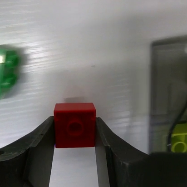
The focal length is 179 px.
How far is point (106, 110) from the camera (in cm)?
16.9
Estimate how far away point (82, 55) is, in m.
0.154
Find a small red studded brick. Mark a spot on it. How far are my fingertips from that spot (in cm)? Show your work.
Where the fingertips would meet: pixel (75, 121), depth ≈ 14.9 cm
Small red studded brick: pixel (74, 128), depth ≈ 13.7 cm
Ahead = object depth - fingertip depth = 13.7 - 14.9 = -1.2 cm
Right of the fingertips ≈ 0.0 cm
Down from the fingertips ≈ 0.4 cm
Total distance = sqrt(ahead^2 + right^2 + down^2) = sqrt((-1.2)^2 + 0.0^2 + 0.4^2) = 1.3 cm
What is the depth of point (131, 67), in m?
0.160
